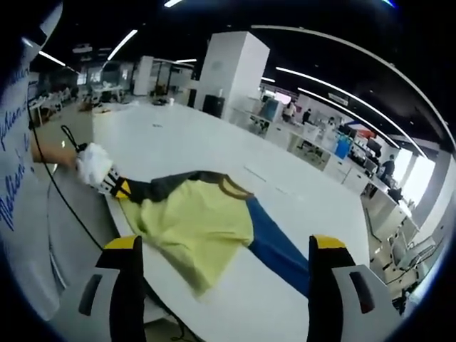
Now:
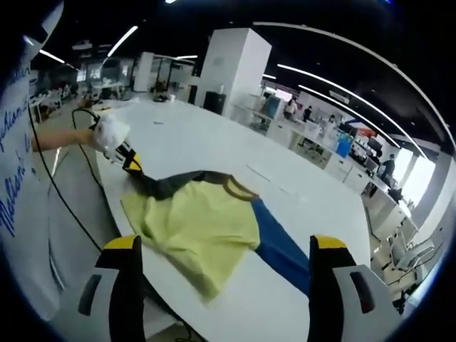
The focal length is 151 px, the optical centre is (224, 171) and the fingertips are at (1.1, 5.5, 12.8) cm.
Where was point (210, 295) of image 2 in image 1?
[201, 289]
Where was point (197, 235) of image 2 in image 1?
[191, 231]
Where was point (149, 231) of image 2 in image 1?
[144, 227]
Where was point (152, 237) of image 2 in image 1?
[147, 232]
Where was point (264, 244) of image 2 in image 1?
[258, 242]
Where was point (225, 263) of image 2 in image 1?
[219, 259]
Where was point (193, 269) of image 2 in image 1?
[185, 262]
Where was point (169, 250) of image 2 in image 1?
[163, 244]
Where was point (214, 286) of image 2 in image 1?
[205, 280]
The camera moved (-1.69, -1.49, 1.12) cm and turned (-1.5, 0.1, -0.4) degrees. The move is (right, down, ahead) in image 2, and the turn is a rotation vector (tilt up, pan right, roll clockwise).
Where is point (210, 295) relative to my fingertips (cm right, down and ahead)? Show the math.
Same point in image 1: (201, 289)
Lens distortion: too large to triangulate
Depth by eye ≈ 21.0 cm
Right of the camera ≈ -2.7 cm
Down from the camera ≈ 23.1 cm
Offset = (right, down, depth) - fingertips = (-2.7, 23.1, 21.0) - (1.1, 5.5, 12.8) = (-3.8, 17.6, 8.2) cm
Would closing now pinch that exact spot? no
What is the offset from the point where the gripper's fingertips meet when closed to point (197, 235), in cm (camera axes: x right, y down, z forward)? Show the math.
Same point in image 1: (191, 231)
Lens distortion: small
Without the rotation = (191, 231) rotated by (1.5, -0.1, 0.4) degrees = (191, 226)
Shift in y = 226 - 235 = -9 px, too small to triangulate
Depth by eye ≈ 32.6 cm
Right of the camera ≈ -6.5 cm
Down from the camera ≈ 14.8 cm
Offset = (right, down, depth) - fingertips = (-6.5, 14.8, 32.6) - (1.1, 5.5, 12.8) = (-7.6, 9.3, 19.8) cm
Would closing now pinch that exact spot? no
